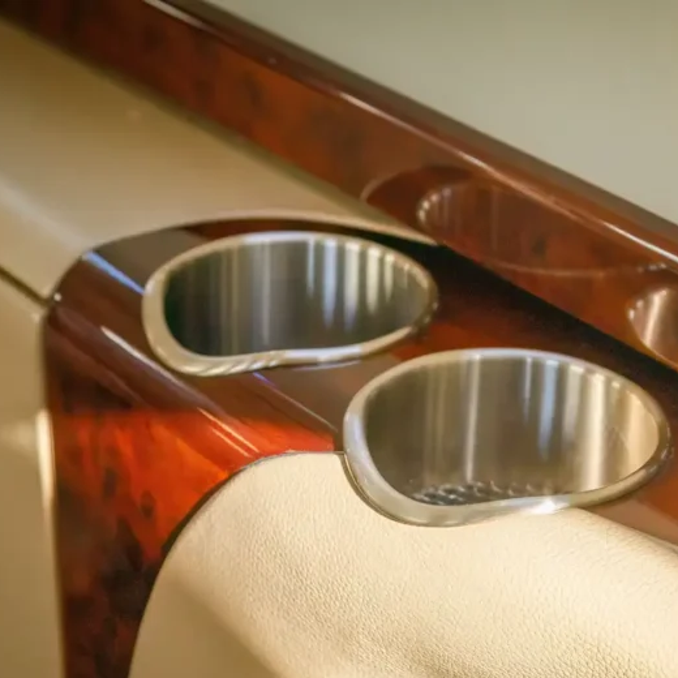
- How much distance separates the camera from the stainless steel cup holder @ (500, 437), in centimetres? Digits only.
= 55.3
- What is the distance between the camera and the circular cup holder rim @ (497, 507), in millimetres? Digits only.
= 487
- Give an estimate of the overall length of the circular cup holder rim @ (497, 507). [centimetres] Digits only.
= 8.2
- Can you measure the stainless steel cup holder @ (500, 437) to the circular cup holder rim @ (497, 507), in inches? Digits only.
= 2.7
